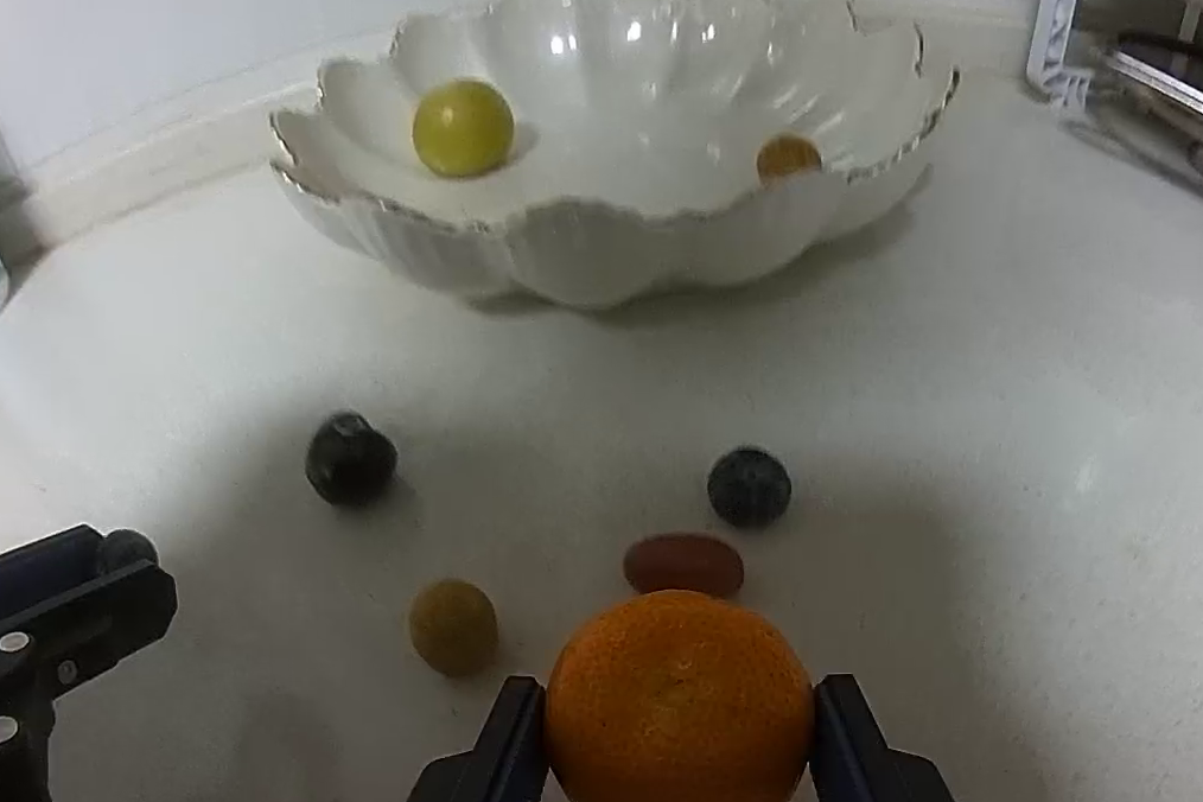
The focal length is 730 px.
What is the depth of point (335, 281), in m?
0.281
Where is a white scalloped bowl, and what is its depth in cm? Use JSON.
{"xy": [644, 95], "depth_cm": 35.5}
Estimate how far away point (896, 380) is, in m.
0.233
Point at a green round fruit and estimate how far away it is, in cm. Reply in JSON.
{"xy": [460, 127], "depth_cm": 28.8}
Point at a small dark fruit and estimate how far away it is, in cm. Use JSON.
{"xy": [348, 459], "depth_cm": 19.3}
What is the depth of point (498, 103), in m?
0.293
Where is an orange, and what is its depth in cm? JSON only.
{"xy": [678, 721], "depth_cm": 10.2}
